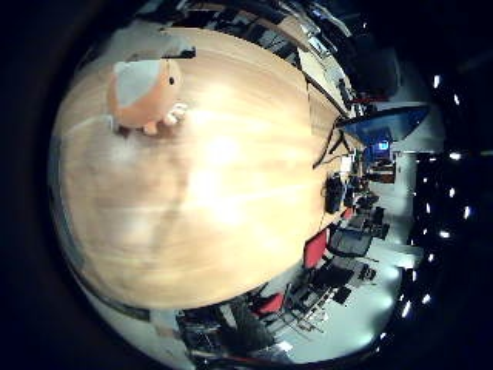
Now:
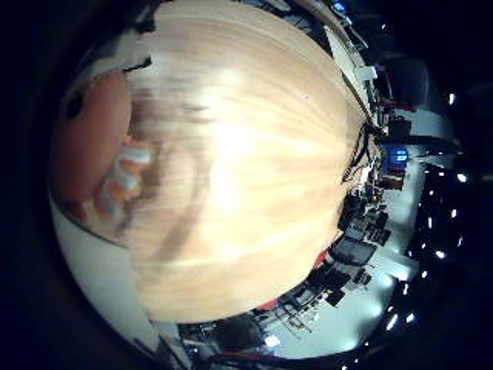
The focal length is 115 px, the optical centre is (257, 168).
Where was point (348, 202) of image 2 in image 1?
[329, 185]
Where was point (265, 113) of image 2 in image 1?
[242, 106]
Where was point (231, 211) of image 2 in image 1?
[224, 162]
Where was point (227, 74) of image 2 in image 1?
[220, 86]
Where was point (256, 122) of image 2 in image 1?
[237, 111]
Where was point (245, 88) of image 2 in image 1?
[230, 93]
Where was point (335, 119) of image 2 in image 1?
[297, 111]
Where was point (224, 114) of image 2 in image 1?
[219, 107]
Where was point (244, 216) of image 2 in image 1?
[232, 167]
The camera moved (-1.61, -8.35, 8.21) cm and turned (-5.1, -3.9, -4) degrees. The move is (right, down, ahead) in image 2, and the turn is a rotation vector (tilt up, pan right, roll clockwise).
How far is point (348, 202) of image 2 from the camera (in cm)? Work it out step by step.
In image 1: (329, 185)
Lens distortion: too large to triangulate
Depth by eye: about 41.1 cm
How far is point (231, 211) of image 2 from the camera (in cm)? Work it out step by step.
In image 1: (224, 162)
Lens distortion: small
With the camera's turn undone = (224, 162) rotated by (5.1, 3.9, 4) degrees = (233, 150)
Parallax in y = 150 - 211 = -61 px
Pixels from centre = 150 - 168 = -18 px
Depth = (focal length * move down - pixels from centre * move ahead) / parallax = (115 * (-8.35) - (-18) * 8.21) / (-61) = (-960.25 - (-147.78)) / (-61) = -812.47 / (-61) = 13.3 cm
